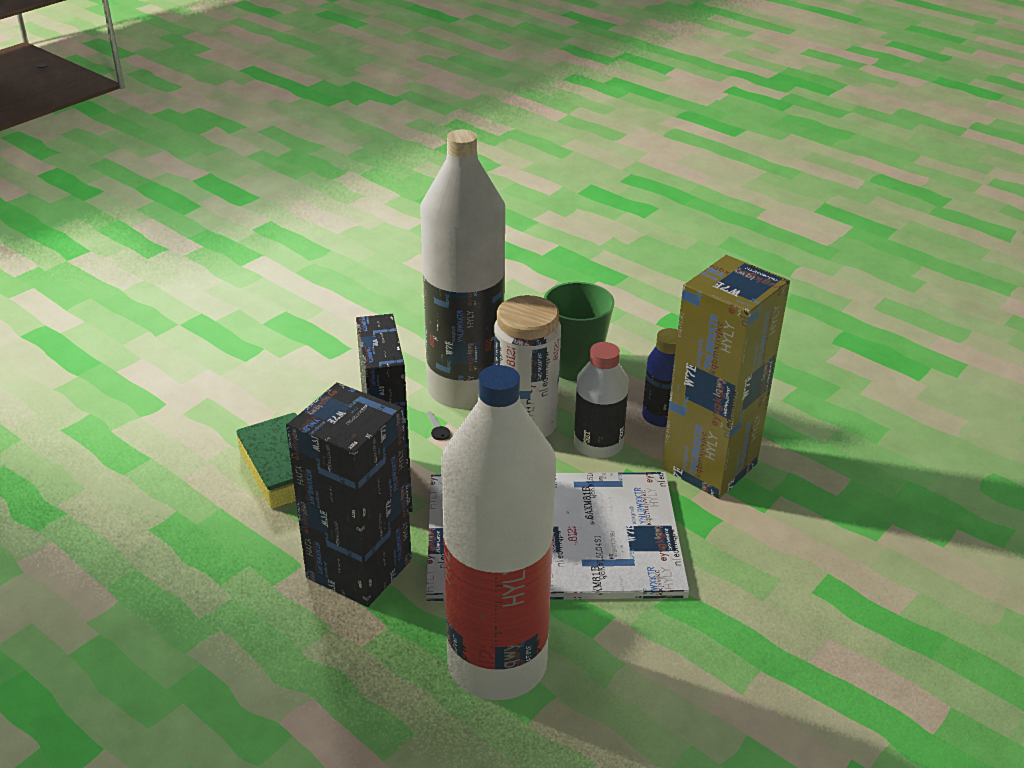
1. Need depth of the box at [723, 373] from the camera. Round it. Say it as you would aloud.
One hundred thirteen centimetres
2. Please tell me the depth of the bottle at [601, 403] as seen from the camera. Round it. Say it as you would aloud.
One hundred twenty-two centimetres
3. Estimate depth: the cup at [580, 330]. Round it. Say it as you would aloud.
One hundred thirty-two centimetres
4. What's the front-to-back distance from the spot at pixel [812, 680] to the spot at pixel [558, 507], relative to the camera? Round it. Say it as you would aloud.
Sixteen centimetres
5. Give me the range from the camera to the spot at pixel [660, 533]. Round it. Say it as you would aloud.
One hundred sixteen centimetres
6. What's the range from the camera to the spot at pixel [551, 374]? Round it. Say it as you would aloud.
One hundred twenty-four centimetres
